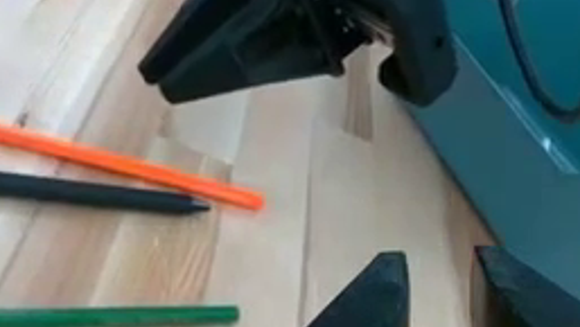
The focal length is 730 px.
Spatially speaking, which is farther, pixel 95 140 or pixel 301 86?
pixel 301 86

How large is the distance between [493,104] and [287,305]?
19.4 cm

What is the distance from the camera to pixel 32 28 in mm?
417

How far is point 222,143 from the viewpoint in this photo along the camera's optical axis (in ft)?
1.358

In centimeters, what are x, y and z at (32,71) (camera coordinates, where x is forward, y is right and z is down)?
(39.0, -13.1, -4.8)

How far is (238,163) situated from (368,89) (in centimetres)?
17.1

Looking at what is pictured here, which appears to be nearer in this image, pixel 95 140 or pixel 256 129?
pixel 95 140

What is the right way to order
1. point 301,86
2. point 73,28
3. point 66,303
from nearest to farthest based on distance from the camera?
point 66,303 → point 73,28 → point 301,86

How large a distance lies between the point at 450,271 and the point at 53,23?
0.267 m

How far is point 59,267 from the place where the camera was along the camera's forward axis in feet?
1.001

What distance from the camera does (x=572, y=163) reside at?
0.591m

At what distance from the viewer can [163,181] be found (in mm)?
365

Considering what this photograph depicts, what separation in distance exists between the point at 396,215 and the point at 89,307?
203 millimetres

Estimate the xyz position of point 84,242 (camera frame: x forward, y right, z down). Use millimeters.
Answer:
(320, -86, 33)

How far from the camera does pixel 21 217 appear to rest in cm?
31.6

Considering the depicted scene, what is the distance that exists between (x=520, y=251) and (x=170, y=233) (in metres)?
0.215

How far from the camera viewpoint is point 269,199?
0.395m

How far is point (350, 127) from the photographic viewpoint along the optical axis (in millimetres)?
488

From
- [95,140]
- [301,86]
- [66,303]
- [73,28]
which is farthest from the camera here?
[301,86]

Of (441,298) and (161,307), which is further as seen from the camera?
(441,298)

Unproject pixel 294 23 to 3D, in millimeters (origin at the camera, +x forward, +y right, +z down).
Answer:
(322, 3, -61)

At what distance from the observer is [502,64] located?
0.618 m

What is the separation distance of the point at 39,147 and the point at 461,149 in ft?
0.861
